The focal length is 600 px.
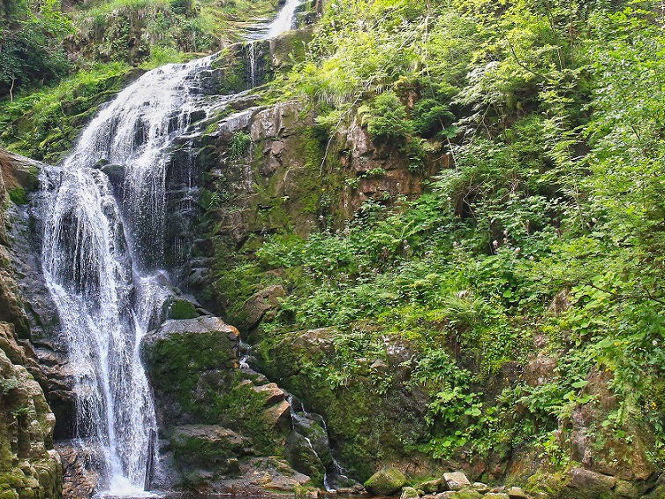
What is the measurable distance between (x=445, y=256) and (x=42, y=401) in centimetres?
807

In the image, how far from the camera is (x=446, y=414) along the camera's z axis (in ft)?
33.9

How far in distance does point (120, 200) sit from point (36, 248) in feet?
9.41

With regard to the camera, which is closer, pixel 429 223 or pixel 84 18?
pixel 429 223

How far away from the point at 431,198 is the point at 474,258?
2107 millimetres

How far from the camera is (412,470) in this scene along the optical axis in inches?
409

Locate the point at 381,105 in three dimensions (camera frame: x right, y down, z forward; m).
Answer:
(1.16, -3.49, 14.49)

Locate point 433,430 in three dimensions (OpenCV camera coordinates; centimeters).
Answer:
(164, 299, 1052)

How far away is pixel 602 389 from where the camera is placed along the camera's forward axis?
8.64 meters

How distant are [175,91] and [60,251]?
809cm

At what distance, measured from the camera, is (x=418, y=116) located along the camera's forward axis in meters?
14.9

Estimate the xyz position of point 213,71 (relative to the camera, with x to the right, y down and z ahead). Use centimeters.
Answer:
(-431, -644, 2101)

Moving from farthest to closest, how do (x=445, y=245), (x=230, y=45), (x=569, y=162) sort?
(x=230, y=45), (x=445, y=245), (x=569, y=162)

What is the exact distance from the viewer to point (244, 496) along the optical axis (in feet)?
33.7

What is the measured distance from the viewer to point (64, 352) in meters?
12.0

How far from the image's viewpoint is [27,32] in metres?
23.9

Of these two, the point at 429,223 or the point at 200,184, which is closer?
the point at 429,223

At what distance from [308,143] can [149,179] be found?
180 inches

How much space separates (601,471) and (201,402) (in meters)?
6.97

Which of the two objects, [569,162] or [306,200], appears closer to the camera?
[569,162]

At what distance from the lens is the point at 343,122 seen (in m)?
15.5

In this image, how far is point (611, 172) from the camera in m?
8.25

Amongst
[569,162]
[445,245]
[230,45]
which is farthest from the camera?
[230,45]
